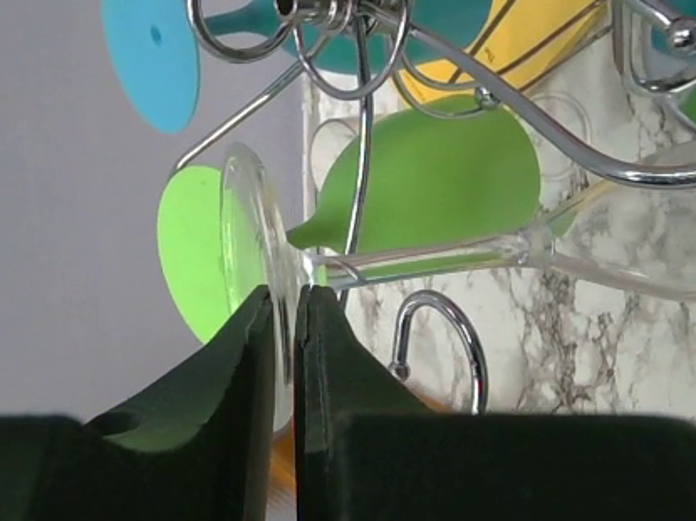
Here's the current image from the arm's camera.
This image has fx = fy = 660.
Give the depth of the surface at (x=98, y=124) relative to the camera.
Roughly 24.4 in.

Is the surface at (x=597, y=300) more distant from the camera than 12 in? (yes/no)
Yes.

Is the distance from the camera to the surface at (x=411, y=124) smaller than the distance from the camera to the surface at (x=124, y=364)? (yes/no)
Yes.

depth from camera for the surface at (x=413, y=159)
Roughly 10.8 in.

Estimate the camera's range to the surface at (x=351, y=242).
Roughly 9.7 in.

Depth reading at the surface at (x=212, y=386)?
Roughly 3.5 in.

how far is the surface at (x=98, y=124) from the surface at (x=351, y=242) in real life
Roughly 18.2 in.

